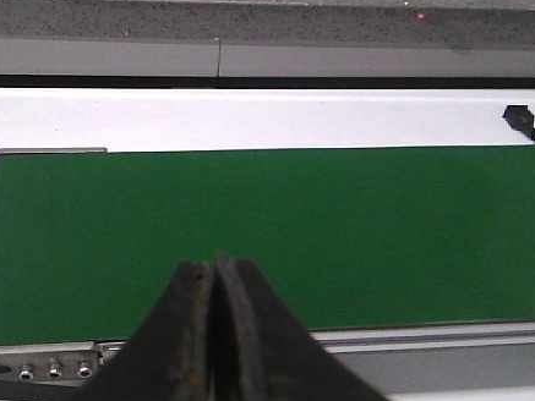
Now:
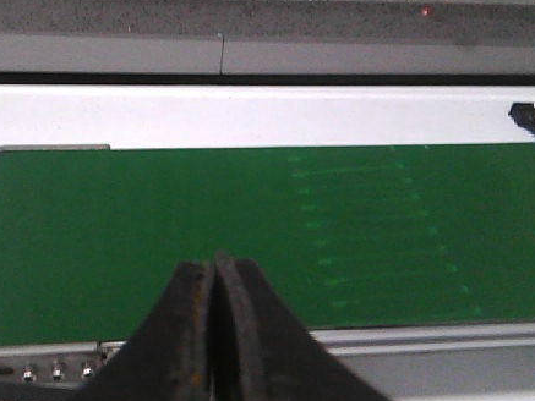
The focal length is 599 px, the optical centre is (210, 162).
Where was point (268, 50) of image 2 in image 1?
[265, 54]
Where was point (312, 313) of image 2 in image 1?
[311, 313]
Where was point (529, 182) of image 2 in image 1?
[522, 184]
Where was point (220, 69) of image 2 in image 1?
[217, 72]
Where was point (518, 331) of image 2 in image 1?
[511, 331]
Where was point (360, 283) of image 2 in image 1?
[355, 282]
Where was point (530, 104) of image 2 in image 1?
[524, 107]
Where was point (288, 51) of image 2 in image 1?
[284, 55]
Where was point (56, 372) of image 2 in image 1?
[53, 370]
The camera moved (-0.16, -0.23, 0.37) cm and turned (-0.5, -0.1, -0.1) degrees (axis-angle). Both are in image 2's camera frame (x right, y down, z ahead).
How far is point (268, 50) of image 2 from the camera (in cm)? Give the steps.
Match in image 1: (265, 54)
Lens distortion: small
Corrected for the turn = (265, 54) rotated by (0.5, 0.1, 0.1) degrees = (266, 49)
Parallax in x = 266 − 268 = -2 px, too small to triangulate
Depth by eye ≈ 59.4 cm
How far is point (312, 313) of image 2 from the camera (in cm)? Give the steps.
Match in image 1: (311, 313)
Lens distortion: small
Corrected for the turn = (311, 313) rotated by (0.5, 0.1, 0.1) degrees = (312, 308)
Parallax in y = 308 − 313 = -5 px, too small to triangulate
Depth by eye ≈ 32.5 cm
